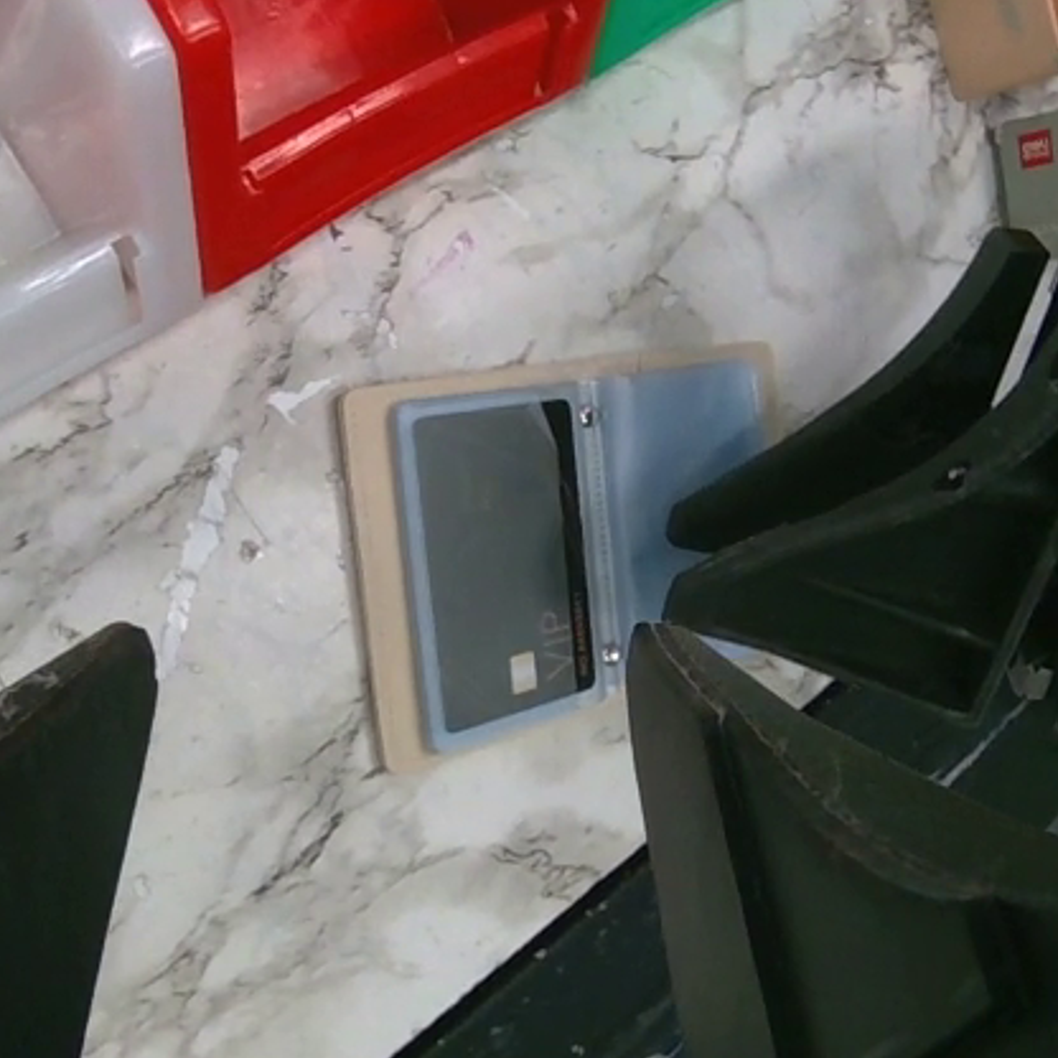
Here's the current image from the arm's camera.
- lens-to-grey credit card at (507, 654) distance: 30.7 cm
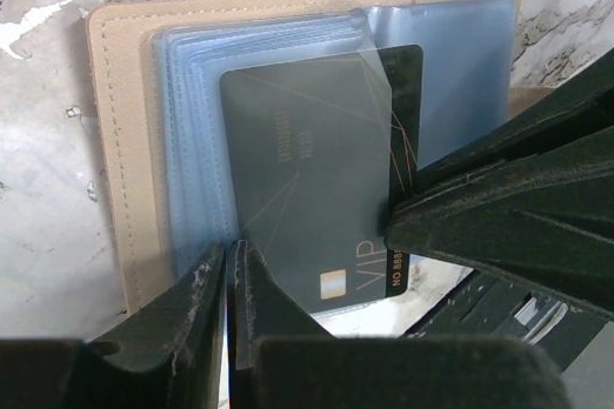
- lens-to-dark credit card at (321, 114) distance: 14.0 cm
